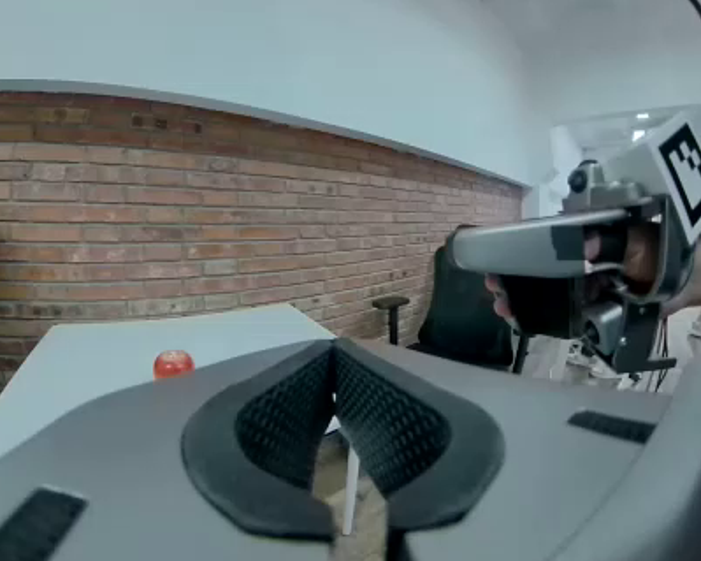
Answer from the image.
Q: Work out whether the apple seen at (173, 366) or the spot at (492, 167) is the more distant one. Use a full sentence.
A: Between the apple seen at (173, 366) and the spot at (492, 167), the object deeper in the scene is the spot at (492, 167).
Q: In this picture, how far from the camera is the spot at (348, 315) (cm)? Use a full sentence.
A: The spot at (348, 315) appears at a camera distance of 122.1 cm.
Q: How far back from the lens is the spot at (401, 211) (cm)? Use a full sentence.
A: The distance between the camera and the spot at (401, 211) comes out to 131.0 cm.
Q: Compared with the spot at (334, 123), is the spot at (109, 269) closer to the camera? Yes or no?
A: Yes
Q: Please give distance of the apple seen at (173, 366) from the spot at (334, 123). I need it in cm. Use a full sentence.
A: The straight-line distance between the apple seen at (173, 366) and the spot at (334, 123) is 85.4 cm.
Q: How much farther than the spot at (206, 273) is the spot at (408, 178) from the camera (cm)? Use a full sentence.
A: With the spot at (206, 273) set to zero depth, the spot at (408, 178) sits at 50.3 cm.
